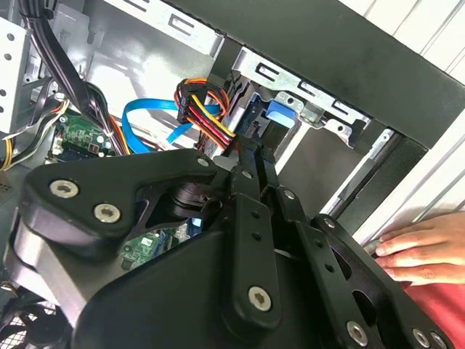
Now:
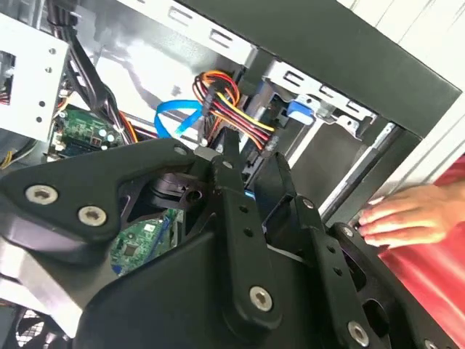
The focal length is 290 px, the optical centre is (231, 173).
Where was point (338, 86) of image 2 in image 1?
[318, 81]
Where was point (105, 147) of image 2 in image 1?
[102, 154]
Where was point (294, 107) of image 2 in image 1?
[274, 108]
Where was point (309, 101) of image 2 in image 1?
[290, 101]
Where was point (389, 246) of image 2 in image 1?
[411, 283]
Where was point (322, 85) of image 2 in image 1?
[301, 80]
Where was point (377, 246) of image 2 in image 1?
[398, 281]
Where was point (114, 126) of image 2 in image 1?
[104, 130]
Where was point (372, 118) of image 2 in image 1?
[365, 123]
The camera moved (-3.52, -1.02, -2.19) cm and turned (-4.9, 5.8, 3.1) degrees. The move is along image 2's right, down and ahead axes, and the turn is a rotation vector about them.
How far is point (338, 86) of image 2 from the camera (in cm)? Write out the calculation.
Match in image 1: (318, 81)
Lens distortion: small
Corrected for the turn = (318, 81) rotated by (4.9, -5.8, -3.1) degrees = (283, 52)
Shift in x = 283 - 338 = -55 px
Pixels from centre = 283 - 231 = 52 px
Depth = (focal length * move right - pixels from centre * move ahead) / shift = (290 * (-3.52) - 52 * (-2.19)) / (-55) = (-1020.8 - (-113.88)) / (-55) = -906.92 / (-55) = 16.5 cm
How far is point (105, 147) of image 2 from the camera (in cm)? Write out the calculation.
Match in image 1: (102, 154)
Lens distortion: small
Corrected for the turn = (102, 154) rotated by (4.9, -5.8, -3.1) degrees = (62, 135)
Shift in x = 62 - 105 = -43 px
Pixels from centre = 62 - 231 = -169 px
Depth = (focal length * move right - pixels from centre * move ahead) / shift = (290 * (-3.52) - (-169) * (-2.19)) / (-43) = (-1020.8 - 370.11) / (-43) = -1390.91 / (-43) = 32.3 cm
